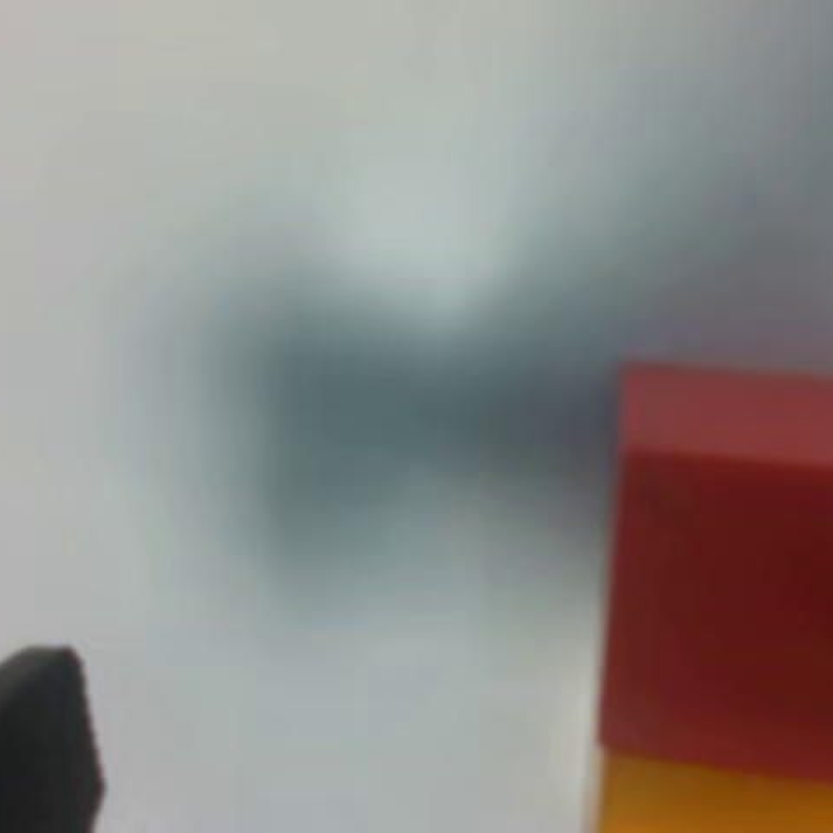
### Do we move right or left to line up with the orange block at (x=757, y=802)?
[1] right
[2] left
1

